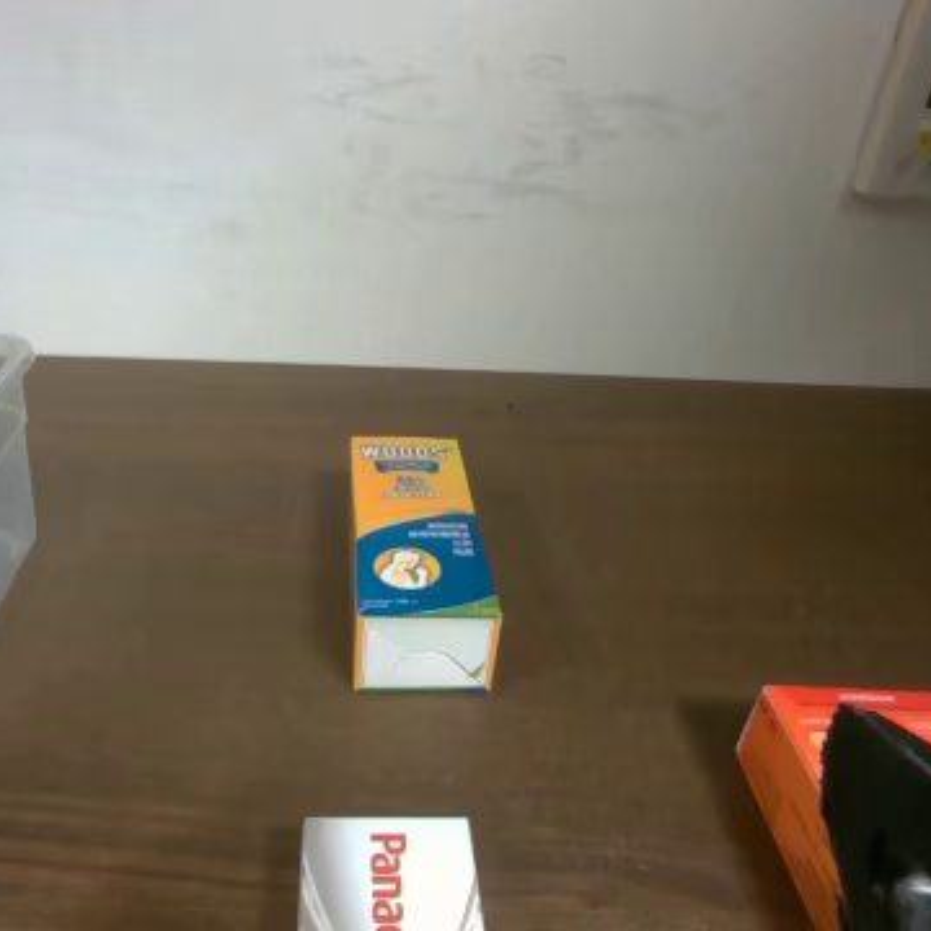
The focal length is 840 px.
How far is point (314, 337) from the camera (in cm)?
62.2
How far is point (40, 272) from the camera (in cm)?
60.0
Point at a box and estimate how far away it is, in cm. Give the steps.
Position in the image: (425, 590)
Edges: (355, 563), (487, 563)
Size in the image = 487 - 355 = 132 px
True size ~ 5.5 cm
Depth = focal length * true size / size in the image = 840 * 5.5 / 132 = 35.0 cm
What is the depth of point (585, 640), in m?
0.370
